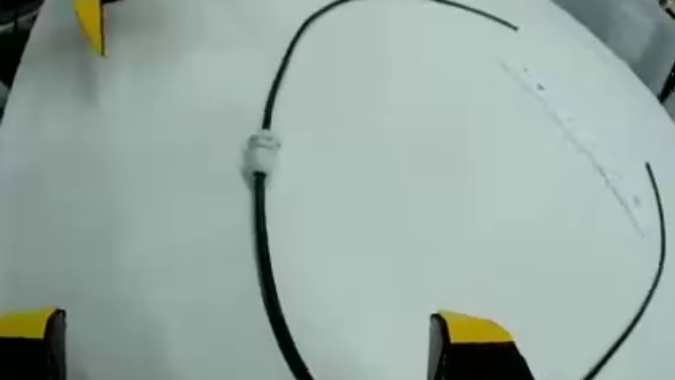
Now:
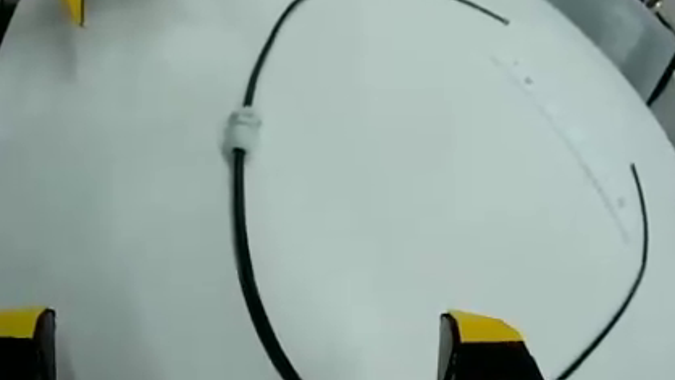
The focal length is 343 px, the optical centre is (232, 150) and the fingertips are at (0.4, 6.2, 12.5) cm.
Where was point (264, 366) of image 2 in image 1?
[285, 379]
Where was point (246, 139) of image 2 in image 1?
[266, 161]
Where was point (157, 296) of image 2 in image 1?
[180, 316]
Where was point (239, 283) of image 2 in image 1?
[263, 302]
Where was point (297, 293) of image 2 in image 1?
[319, 311]
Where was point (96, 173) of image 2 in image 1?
[117, 198]
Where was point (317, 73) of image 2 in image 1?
[333, 92]
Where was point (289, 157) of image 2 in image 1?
[308, 178]
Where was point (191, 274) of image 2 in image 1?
[214, 294]
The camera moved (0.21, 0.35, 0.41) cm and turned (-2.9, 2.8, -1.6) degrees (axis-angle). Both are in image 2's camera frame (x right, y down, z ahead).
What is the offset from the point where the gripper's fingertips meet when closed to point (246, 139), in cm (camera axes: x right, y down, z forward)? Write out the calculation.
In image 1: (266, 161)
Lens distortion: small
With the camera's turn undone = (266, 161) rotated by (2.9, -2.8, 1.6) degrees = (249, 144)
Shift in y = 144 - 139 = 5 px, too small to triangulate
Depth ≈ 22.3 cm
Right of the camera = (x - centre x) × depth / focal length = (246 - 232) × 22.3 / 343 = 0.9 cm
Down from the camera = (y - centre y) × depth / focal length = (139 - 150) × 22.3 / 343 = -0.7 cm
From the fingertips = (right, down, depth) - fingertips = (0.9, -0.7, 22.3) - (0.4, 6.2, 12.5) = (0.5, -6.9, 9.8) cm
Would closing now pinch that exact spot? no
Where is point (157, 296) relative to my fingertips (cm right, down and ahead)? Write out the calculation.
In image 1: (180, 316)
Lens distortion: too large to triangulate
Depth ≈ 17.1 cm
Right of the camera ≈ -4.1 cm
Down from the camera ≈ 7.9 cm
From the fingertips = (right, down, depth) - fingertips = (-4.1, 7.9, 17.1) - (0.4, 6.2, 12.5) = (-4.5, 1.7, 4.6) cm
Would closing now pinch that exact spot? no
